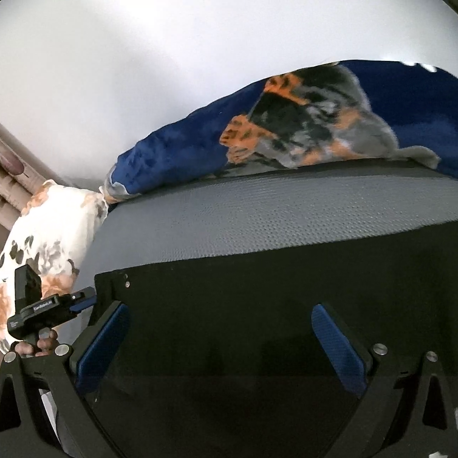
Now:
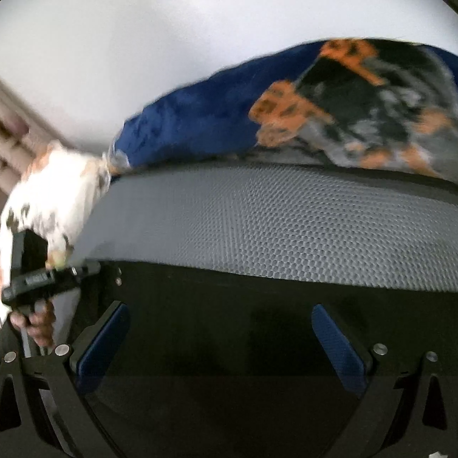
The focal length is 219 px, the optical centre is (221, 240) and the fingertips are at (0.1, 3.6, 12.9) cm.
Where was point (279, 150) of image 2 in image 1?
[244, 164]
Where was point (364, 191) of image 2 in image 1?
[312, 181]
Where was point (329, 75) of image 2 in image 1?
[269, 106]
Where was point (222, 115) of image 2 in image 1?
[200, 144]
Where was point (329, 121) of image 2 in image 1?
[275, 137]
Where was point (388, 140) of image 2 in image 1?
[318, 141]
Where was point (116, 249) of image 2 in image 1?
[120, 262]
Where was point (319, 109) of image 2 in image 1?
[267, 130]
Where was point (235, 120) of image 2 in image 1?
[209, 147]
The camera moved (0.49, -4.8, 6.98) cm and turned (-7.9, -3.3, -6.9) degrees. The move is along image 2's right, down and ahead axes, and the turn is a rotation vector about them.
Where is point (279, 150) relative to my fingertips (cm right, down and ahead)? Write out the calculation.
Match in image 1: (244, 164)
Lens distortion: too large to triangulate
Estimated depth ≈ 20.9 cm
Right of the camera ≈ 6.1 cm
Down from the camera ≈ -9.3 cm
From the fingertips = (right, down, depth) - fingertips = (6.1, -9.3, 20.9) - (0.1, 3.6, 12.9) = (6.0, -12.9, 8.0) cm
Would the fingertips close on that exact spot? no
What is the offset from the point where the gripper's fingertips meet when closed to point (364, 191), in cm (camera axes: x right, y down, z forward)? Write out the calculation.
Match in image 1: (312, 181)
Lens distortion: too large to triangulate
Estimated depth ≈ 17.2 cm
Right of the camera ≈ 13.6 cm
Down from the camera ≈ -4.6 cm
From the fingertips = (right, down, depth) - fingertips = (13.6, -4.6, 17.2) - (0.1, 3.6, 12.9) = (13.5, -8.2, 4.3) cm
Would the fingertips close on that exact spot? no
